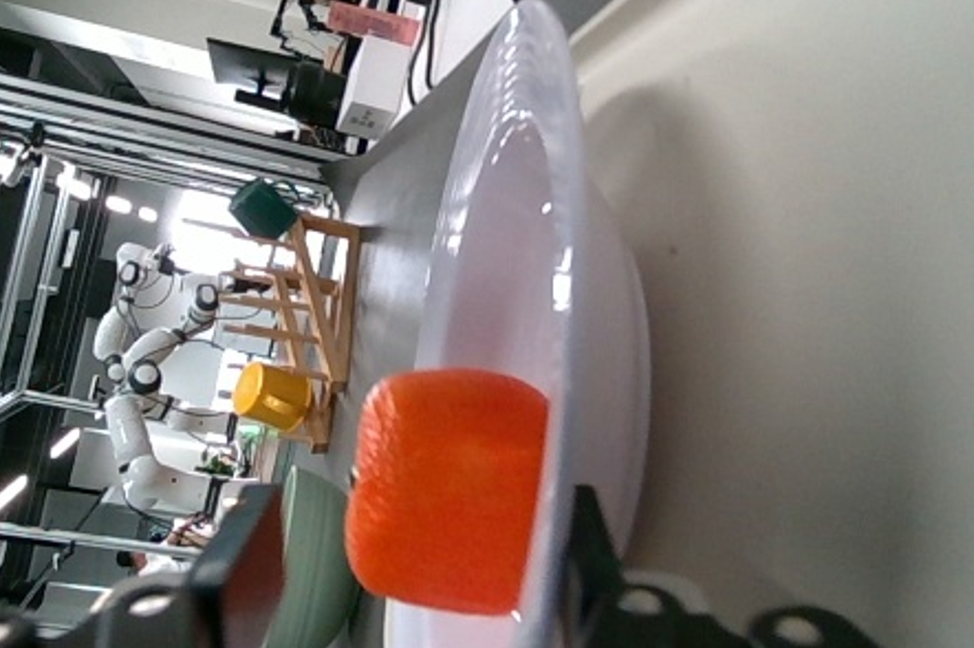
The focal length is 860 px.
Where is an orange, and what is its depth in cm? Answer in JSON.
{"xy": [450, 450], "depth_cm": 21.2}
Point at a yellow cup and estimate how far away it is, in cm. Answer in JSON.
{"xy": [274, 395], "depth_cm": 97.6}
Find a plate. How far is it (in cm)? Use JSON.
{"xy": [532, 296], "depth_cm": 31.2}
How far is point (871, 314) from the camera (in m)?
0.145
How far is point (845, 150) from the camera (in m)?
0.161
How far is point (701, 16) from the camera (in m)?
0.235
